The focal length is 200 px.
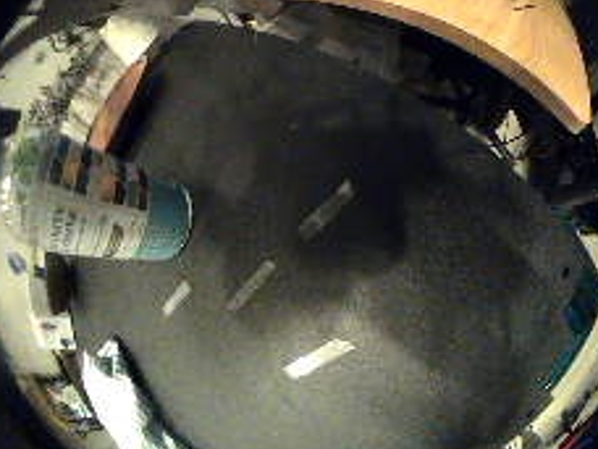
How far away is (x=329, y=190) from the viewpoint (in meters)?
0.121

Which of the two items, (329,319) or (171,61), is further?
(171,61)

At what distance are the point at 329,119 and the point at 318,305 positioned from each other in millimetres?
124

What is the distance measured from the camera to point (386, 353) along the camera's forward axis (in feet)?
0.323

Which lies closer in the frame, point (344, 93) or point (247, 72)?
point (344, 93)

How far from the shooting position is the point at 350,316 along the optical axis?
0.356 feet

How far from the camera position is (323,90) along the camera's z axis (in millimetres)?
131

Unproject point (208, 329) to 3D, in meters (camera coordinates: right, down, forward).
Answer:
(-0.072, 0.084, 0.142)

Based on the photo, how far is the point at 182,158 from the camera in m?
0.176

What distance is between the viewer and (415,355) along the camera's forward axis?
9.2 centimetres

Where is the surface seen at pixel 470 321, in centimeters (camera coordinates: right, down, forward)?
(9.7, 6.1, 8.3)

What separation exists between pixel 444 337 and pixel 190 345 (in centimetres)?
19.1

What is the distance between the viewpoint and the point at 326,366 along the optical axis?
4.31 inches

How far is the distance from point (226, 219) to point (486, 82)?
652mm

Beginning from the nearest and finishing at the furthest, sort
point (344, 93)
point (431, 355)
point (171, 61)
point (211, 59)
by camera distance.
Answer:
point (431, 355)
point (344, 93)
point (211, 59)
point (171, 61)

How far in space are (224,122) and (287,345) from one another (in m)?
0.186

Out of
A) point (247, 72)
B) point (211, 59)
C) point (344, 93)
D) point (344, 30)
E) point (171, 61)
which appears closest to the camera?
point (344, 93)

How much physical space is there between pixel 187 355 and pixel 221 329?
59 mm

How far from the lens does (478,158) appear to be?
0.089 m

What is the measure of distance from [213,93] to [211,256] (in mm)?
167

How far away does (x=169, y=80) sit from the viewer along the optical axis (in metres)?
0.231

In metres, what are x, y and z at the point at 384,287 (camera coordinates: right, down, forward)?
(0.047, 0.037, 0.104)
